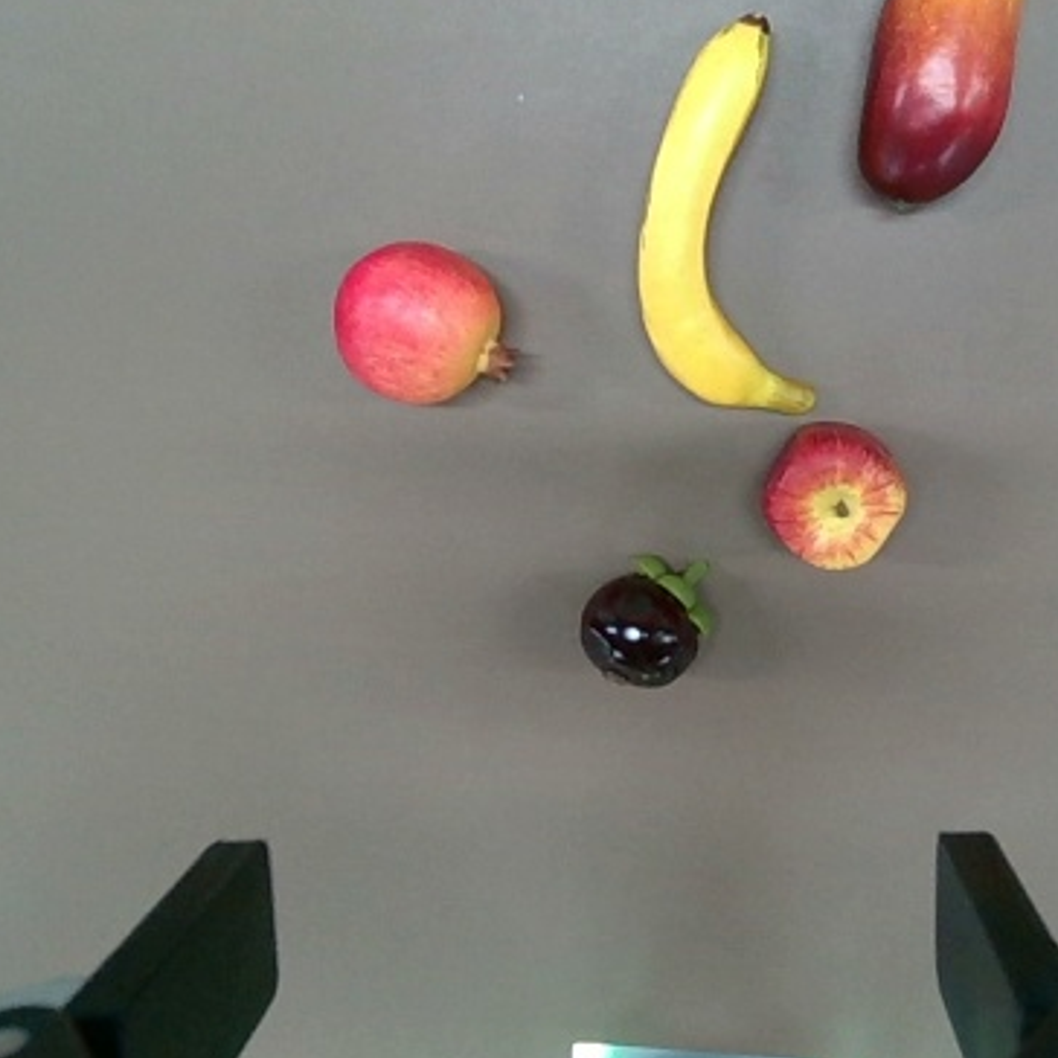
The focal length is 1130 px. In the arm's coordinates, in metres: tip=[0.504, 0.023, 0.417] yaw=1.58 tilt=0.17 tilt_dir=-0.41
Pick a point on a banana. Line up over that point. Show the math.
Banana: pixel (696, 338)
Spot straight below the gripper: (717, 370)
Gap right in the image ~ -0.010 m
Gap up in the image ~ 0.016 m
Image right, in the arm's axes = (cos(yaw), sin(yaw)) = (cos(1.58), sin(1.58)) = (-0.009, 1.000)
Image up, in the arm's axes = (-sin(yaw), cos(yaw)) = (-1.000, -0.009)
Move = gap right * image right + gap up * image up = -0.010 * (-0.009, 1.000) + 0.016 * (-1.000, -0.009) = (-0.016, -0.010) m
Goal = tip + move = (0.504, 0.023) + (-0.016, -0.010) = (0.488, 0.013) m
Distance to move = sqrt((-0.016)**2 + (-0.010)**2) = 0.019 m
Lined up to begin with (within 0.02 m)? 0.019 < 0.02, so yes
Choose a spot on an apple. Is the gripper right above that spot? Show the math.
Apple: pixel (832, 483)
Spot straight below the gripper: (717, 370)
Gap right in the image ~ 0.055 m
Gap up in the image ~ -0.049 m
Image right, in the arm's axes = (cos(yaw), sin(yaw)) = (cos(1.58), sin(1.58)) = (-0.009, 1.000)
Image up, in the arm's axes = (-sin(yaw), cos(yaw)) = (-1.000, -0.009)
Move = gap right * image right + gap up * image up = 0.055 * (-0.009, 1.000) + (-0.049) * (-1.000, -0.009) = (0.049, 0.055) m
Goal = tip + move = (0.504, 0.023) + (0.049, 0.055) = (0.553, 0.078) m
Distance to move = sqrt(0.049**2 + 0.055**2) = 0.074 m
Lined up (within 0.02 m)? 0.074 >= 0.02, so no
